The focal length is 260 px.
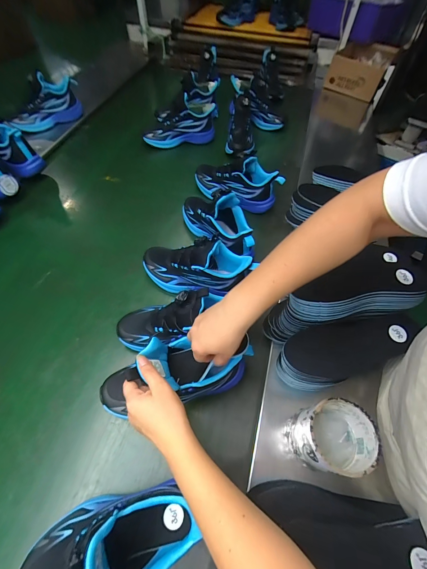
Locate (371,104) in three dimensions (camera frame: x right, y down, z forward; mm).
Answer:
(714, -815, 1186)

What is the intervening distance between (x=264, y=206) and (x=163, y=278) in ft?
1.136

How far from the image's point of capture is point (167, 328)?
1.478 ft

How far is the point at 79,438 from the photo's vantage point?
0.431 meters

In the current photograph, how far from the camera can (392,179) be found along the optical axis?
24.6 centimetres

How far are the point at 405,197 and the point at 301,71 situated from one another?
1751 mm

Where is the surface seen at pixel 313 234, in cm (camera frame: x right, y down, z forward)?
(10.5, -5.2, 27.5)

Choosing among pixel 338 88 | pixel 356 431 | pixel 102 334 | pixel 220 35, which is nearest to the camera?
pixel 356 431

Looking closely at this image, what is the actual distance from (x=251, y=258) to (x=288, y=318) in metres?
0.129

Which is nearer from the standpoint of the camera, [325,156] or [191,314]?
[191,314]

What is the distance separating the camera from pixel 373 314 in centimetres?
44.3

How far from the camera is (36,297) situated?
564 mm

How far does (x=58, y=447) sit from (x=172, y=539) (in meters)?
0.224

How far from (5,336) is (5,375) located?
79mm

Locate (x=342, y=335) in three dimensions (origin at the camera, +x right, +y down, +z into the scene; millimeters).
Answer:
(204, 81, 415)

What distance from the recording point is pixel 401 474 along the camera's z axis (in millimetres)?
343

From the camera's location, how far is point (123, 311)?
1.840 ft

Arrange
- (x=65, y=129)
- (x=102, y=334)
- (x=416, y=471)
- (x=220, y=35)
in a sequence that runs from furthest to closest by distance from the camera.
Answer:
(x=220, y=35) > (x=65, y=129) > (x=102, y=334) > (x=416, y=471)

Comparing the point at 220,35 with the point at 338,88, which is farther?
the point at 220,35

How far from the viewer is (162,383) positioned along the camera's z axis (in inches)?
12.72

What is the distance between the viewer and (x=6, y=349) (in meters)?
0.503

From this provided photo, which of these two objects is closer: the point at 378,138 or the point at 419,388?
the point at 419,388

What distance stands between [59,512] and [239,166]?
0.776 metres
